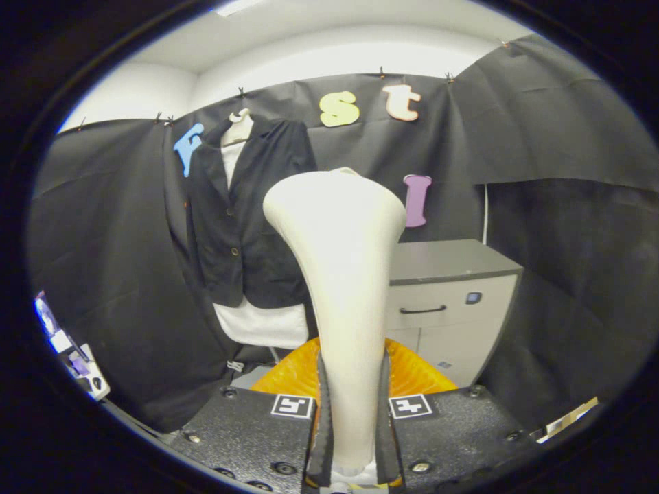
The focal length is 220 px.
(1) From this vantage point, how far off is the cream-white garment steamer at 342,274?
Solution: About 11.5 centimetres from the camera.
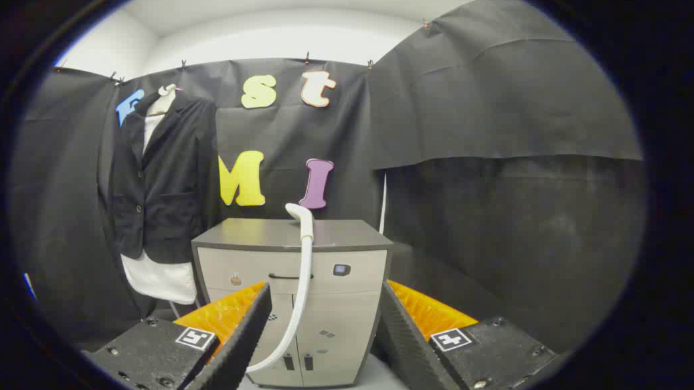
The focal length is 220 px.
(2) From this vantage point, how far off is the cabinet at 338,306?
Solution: About 56.5 centimetres from the camera.
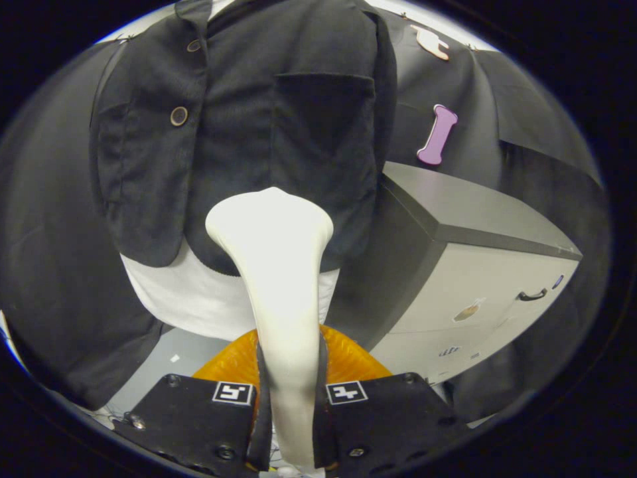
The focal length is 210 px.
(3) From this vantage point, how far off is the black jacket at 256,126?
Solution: About 15.9 centimetres from the camera.
